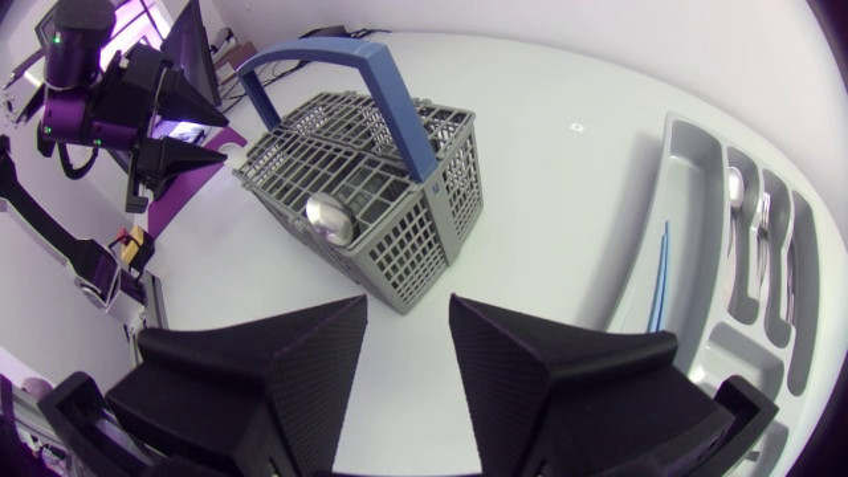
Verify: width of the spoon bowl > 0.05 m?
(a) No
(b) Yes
a
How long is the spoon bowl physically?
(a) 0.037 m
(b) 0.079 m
a
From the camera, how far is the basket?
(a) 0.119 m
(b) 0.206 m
b
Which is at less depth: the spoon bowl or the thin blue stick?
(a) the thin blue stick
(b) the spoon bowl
b
